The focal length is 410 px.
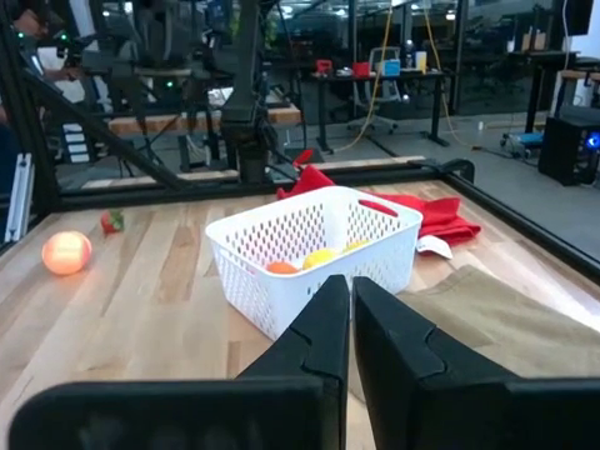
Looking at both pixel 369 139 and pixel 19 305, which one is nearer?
pixel 19 305

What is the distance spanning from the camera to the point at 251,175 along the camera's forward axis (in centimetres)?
76.3

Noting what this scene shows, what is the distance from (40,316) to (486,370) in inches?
19.39

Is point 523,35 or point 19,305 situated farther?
point 523,35

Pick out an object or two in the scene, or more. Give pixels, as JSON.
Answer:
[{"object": "tupperware", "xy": [313, 254]}]

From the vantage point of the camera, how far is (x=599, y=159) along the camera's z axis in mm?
3037

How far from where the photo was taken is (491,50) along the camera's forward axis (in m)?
4.00

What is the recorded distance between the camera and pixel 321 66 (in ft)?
11.41

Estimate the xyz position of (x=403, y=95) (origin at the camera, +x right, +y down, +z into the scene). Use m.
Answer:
(1.028, -1.287, 3.987)

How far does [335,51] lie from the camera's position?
3.77 metres

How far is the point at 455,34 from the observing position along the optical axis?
3899 mm

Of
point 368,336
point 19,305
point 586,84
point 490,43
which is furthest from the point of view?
point 490,43

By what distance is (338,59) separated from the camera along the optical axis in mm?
3773

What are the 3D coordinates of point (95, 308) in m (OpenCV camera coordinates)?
(-0.222, 0.090, 0.452)

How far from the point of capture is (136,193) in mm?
760

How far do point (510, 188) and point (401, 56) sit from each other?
1496 millimetres

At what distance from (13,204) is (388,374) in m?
0.74

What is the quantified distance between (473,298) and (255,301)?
0.21m
